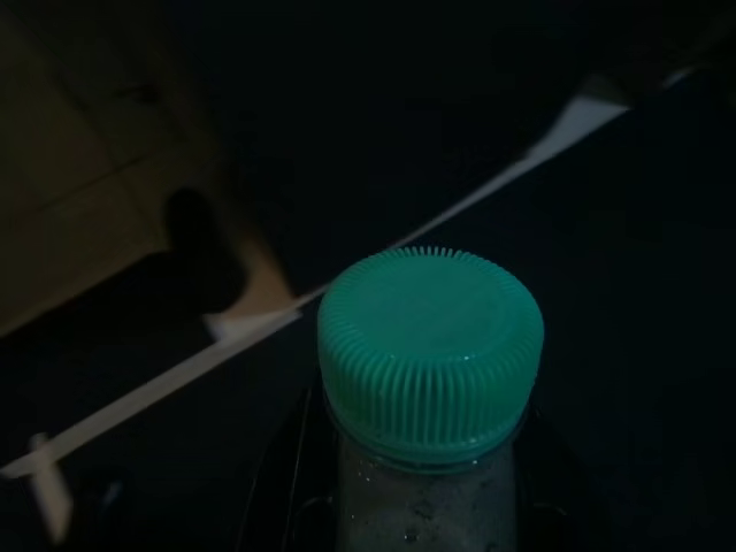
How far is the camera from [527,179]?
2.088 feet

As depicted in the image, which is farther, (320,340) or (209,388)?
(209,388)

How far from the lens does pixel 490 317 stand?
69 millimetres

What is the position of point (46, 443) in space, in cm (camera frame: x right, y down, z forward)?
(-35.6, 19.2, 51.6)

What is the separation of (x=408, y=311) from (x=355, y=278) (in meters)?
0.012

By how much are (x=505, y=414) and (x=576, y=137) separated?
0.725 metres

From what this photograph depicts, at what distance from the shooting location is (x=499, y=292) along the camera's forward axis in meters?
0.074

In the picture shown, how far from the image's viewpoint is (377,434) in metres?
0.065

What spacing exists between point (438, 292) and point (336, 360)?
0.020 m

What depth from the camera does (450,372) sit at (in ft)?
0.203

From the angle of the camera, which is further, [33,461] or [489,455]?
[33,461]

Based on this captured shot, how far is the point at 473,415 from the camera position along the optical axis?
63 millimetres

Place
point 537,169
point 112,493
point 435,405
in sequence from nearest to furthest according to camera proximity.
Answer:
point 435,405 < point 112,493 < point 537,169

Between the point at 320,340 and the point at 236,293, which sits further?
the point at 236,293

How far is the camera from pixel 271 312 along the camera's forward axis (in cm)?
58.5

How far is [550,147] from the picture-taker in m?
0.669

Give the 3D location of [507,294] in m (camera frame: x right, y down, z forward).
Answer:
(0.022, 0.004, 0.074)

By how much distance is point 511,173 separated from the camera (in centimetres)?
63.8

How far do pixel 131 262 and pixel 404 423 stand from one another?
2.055 feet

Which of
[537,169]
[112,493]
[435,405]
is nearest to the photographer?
[435,405]

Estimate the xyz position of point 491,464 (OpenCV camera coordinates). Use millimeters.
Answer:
(18, 28, 67)

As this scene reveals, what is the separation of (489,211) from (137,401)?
19.39 inches
